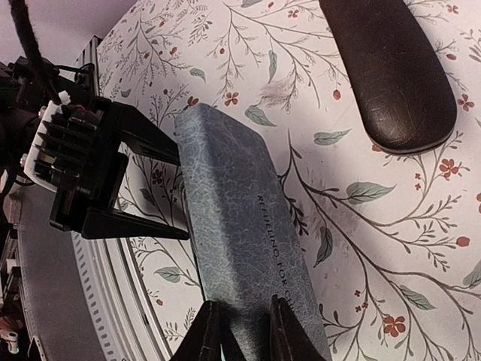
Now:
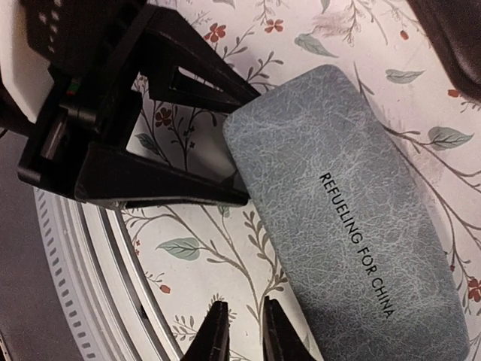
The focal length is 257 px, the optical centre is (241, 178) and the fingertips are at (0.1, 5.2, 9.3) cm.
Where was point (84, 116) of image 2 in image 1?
[83, 190]
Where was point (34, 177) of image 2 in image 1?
[59, 225]
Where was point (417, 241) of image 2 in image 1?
[302, 271]
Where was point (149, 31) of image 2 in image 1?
[116, 130]
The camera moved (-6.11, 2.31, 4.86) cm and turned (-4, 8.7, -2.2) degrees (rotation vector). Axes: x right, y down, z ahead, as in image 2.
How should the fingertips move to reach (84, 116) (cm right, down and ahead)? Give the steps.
Match in image 1: (83, 190)
Lens distortion: too large to triangulate
Estimated depth ≈ 8.6 cm
Right of the camera ≈ -6.2 cm
Down from the camera ≈ -2.4 cm
Offset = (right, down, depth) − fingertips = (-6.2, -2.4, 8.6) − (0.1, 5.2, 9.3) = (-6.3, -7.6, -0.7) cm
Would closing now pinch that exact spot? no
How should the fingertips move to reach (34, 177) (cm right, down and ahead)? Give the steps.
Match in image 1: (59, 225)
Lens distortion: too large to triangulate
Estimated depth ≈ 7.6 cm
Right of the camera ≈ -8.0 cm
Down from the camera ≈ -0.1 cm
Offset = (right, down, depth) − fingertips = (-8.0, -0.1, 7.6) − (0.1, 5.2, 9.3) = (-8.1, -5.3, -1.7) cm
Would closing now pinch that exact spot? no
